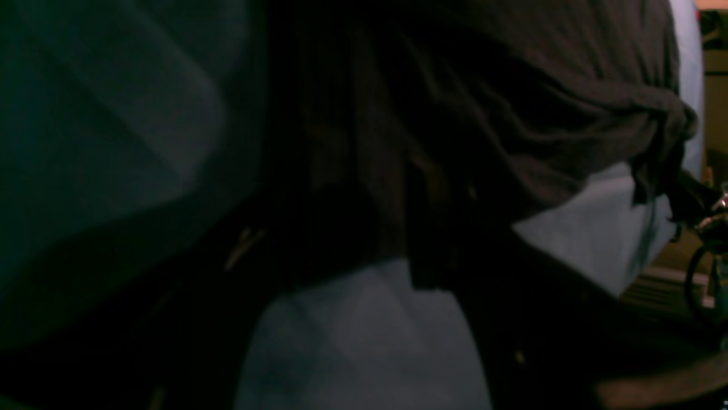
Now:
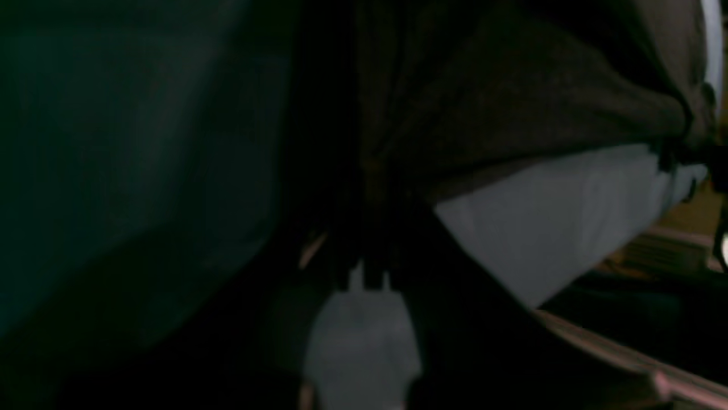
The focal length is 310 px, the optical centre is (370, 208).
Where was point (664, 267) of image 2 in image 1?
[660, 308]
